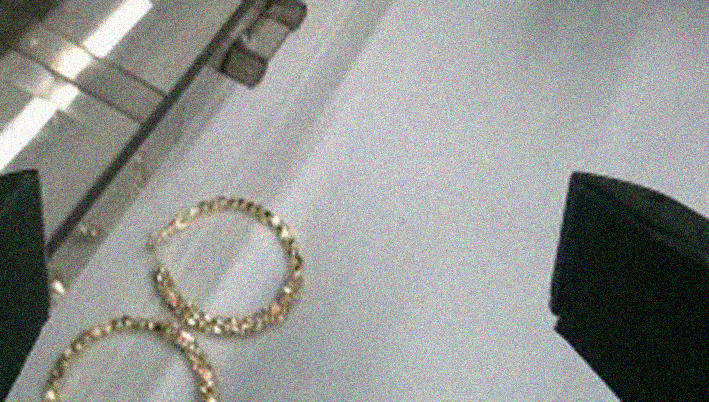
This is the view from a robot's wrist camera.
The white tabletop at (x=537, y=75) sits 262 millimeters from the camera.
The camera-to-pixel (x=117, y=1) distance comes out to 231 millimeters.
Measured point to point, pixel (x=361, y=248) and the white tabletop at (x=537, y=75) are 109 millimeters apart.
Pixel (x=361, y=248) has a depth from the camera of 206 millimeters.
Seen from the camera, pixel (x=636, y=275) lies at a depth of 86 millimeters.
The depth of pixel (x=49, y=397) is 160 millimeters.
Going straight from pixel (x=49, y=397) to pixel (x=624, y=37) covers 256 millimeters.
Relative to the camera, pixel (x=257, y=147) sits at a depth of 214 millimeters.
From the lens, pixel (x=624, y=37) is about 285 millimeters away.
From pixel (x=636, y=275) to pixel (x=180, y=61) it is 179 millimeters.
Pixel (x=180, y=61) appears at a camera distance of 224 millimeters.
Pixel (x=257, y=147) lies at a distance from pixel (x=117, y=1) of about 82 millimeters.
